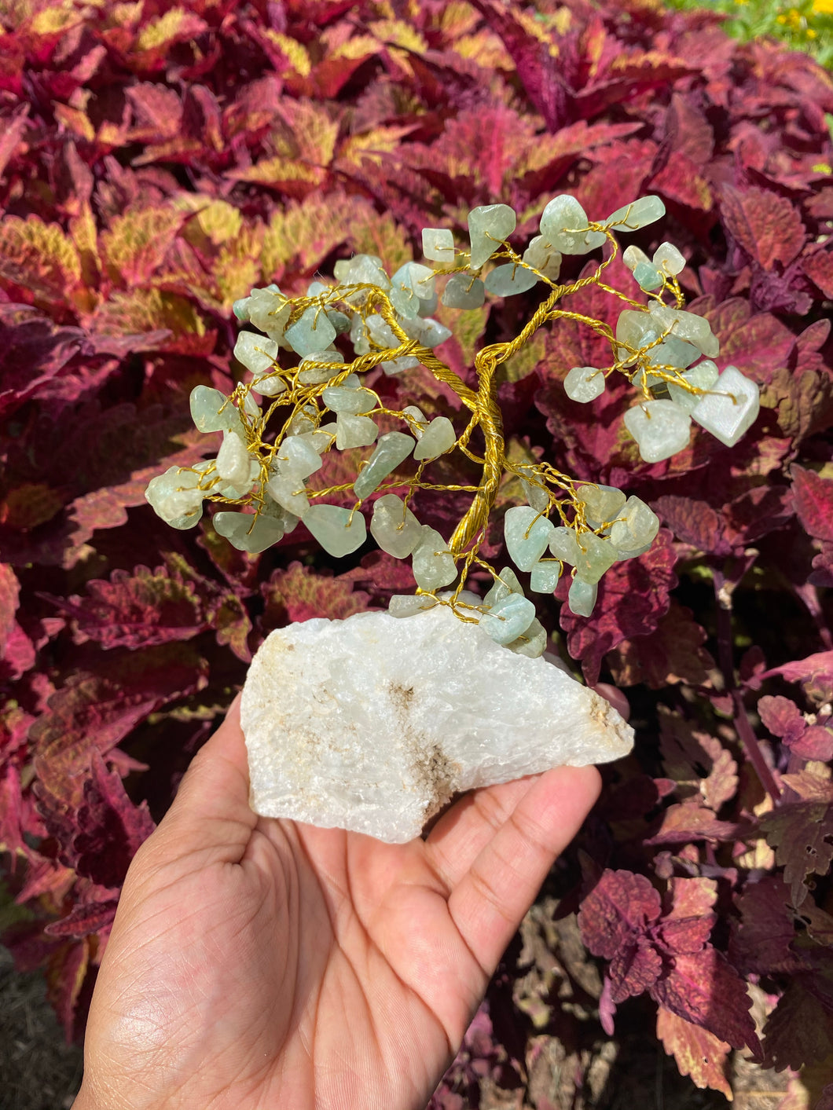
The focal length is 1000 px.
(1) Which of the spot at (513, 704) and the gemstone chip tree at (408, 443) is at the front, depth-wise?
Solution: The gemstone chip tree at (408, 443) is nearer.
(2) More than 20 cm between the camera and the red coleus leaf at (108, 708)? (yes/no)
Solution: Yes
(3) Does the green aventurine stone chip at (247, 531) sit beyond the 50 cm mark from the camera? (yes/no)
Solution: No
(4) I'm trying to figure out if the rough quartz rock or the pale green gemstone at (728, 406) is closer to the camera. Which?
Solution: Closer: the pale green gemstone
